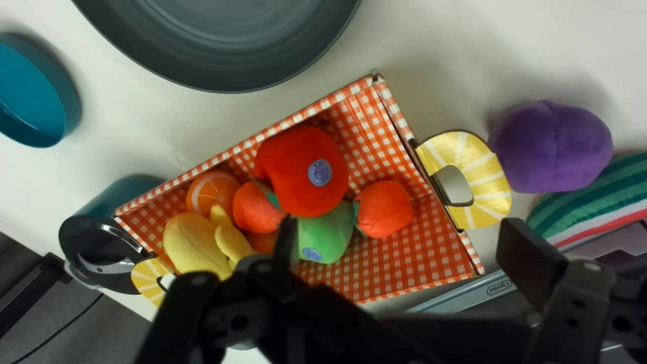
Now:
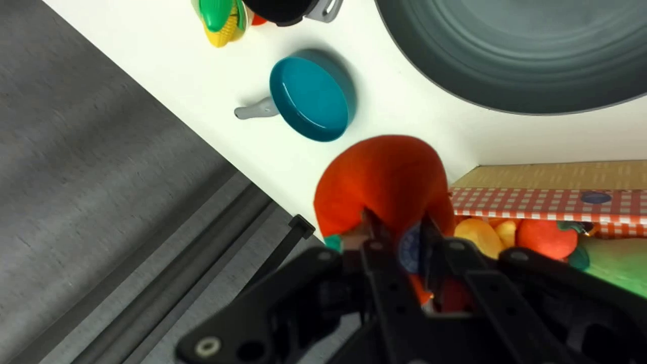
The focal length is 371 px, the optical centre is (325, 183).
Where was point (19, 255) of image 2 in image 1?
out of view
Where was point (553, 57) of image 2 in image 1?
[247, 40]
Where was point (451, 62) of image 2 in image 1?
[158, 45]
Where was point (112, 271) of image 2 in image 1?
out of view
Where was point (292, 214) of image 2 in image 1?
[41, 254]
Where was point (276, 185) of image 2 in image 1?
[14, 220]
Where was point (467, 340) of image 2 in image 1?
on the gripper
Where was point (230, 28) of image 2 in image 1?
out of view
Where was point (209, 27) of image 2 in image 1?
out of view
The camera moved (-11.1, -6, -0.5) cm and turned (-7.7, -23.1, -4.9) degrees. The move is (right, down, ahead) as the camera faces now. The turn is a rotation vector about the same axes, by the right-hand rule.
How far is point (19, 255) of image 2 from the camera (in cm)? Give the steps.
Same point in image 1: out of view, so can't triangulate
Depth ≈ 83.3 cm
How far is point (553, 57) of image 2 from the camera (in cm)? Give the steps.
Same point in image 1: (247, 40)
Lens distortion: small
Corrected for the turn = (247, 40) rotated by (7.7, 23.1, 4.9) degrees = (414, -22)
Disparity in x = 414 - 553 = -139 px
Pixels from centre = 414 - 325 = 89 px
Depth = (focal length · move right - pixels from centre · move ahead) / disparity = (371 · (-11.1) - 89 · (-0.5)) / (-139) = (-4118.1 - (-44.5)) / (-139) = -4073.6 / (-139) = 29.3 cm
